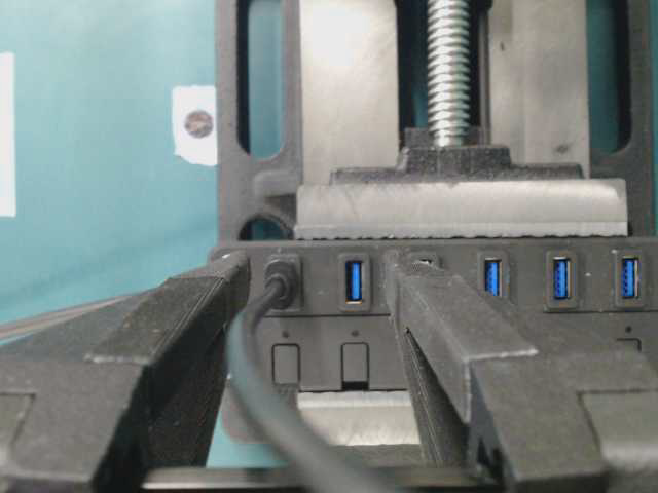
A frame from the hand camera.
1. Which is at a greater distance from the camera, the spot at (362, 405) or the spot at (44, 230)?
The spot at (44, 230).
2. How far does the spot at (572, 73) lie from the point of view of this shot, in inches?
That's 8.9 in.
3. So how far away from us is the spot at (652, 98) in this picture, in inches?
It's about 9.7 in away.
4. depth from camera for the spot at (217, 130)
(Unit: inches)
Roughly 9.7 in from the viewpoint.
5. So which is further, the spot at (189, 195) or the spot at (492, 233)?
The spot at (189, 195) is deeper.
